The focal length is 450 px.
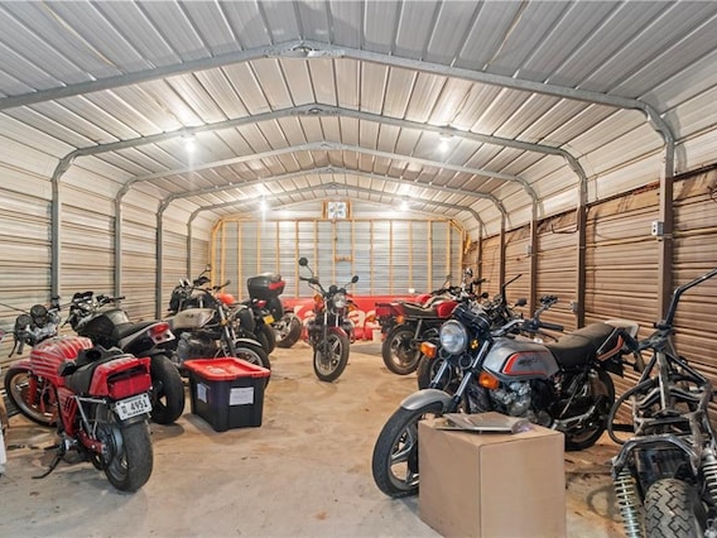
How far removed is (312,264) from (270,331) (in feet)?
12.2

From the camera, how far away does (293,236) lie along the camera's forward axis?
33.2 feet

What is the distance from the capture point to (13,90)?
3.40 m

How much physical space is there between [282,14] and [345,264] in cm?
738

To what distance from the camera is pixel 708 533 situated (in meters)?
1.79

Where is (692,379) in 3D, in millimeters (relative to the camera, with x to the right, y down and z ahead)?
(1732, 574, 2427)

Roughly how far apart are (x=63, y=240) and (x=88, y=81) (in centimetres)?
213

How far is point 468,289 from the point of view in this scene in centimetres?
583

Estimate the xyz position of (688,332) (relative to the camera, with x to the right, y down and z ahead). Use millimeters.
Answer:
(2405, 465, 3408)

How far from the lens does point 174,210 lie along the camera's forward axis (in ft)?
26.1

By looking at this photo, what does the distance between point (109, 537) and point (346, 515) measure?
1158mm

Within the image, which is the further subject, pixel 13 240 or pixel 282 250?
pixel 282 250

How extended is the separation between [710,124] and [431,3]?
2.12 m

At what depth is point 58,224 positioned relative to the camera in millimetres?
4639

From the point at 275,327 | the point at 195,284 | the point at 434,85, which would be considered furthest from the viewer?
the point at 275,327

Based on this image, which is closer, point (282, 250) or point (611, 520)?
point (611, 520)

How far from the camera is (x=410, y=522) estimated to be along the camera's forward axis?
2315 mm

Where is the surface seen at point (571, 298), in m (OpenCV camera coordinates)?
(2.43, 0.34, 5.29)

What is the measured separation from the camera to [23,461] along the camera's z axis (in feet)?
9.71

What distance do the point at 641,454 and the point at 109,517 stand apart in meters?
2.62

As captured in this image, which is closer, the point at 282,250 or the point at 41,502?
the point at 41,502

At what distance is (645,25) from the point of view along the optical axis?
2.74m

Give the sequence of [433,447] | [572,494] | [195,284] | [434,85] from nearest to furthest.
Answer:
1. [433,447]
2. [572,494]
3. [434,85]
4. [195,284]
